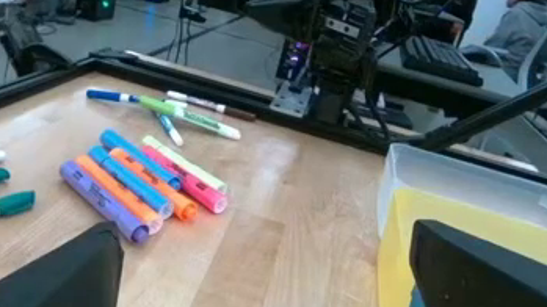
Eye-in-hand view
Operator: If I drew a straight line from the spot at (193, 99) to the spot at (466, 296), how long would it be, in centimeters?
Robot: 68.2 cm
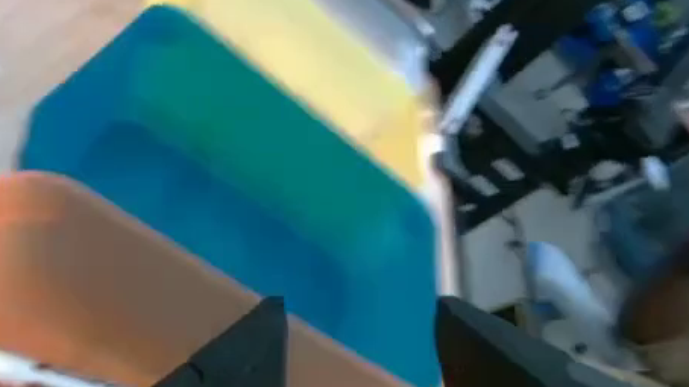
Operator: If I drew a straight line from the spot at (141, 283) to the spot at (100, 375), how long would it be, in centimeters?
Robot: 4.1 cm
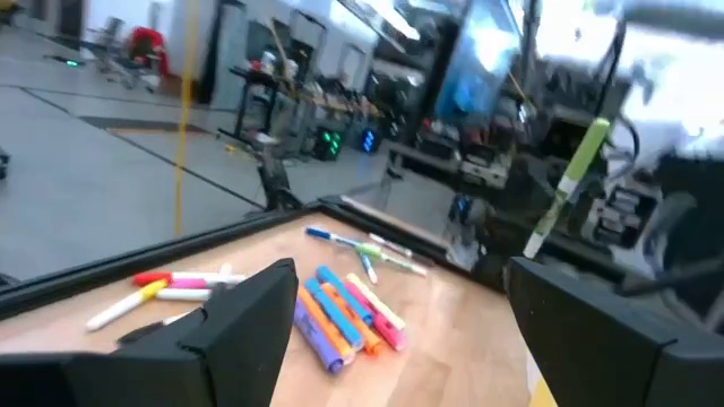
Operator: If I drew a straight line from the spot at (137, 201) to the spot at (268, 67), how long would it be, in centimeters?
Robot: 250.1 cm
